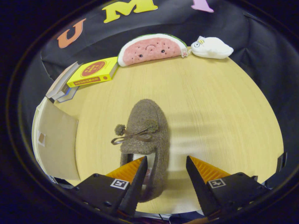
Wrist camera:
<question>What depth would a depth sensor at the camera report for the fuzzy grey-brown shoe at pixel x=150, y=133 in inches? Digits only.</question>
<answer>6.2</answer>
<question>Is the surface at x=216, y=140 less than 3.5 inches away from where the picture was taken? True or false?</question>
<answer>false</answer>
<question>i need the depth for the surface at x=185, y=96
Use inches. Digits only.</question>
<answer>10.1</answer>
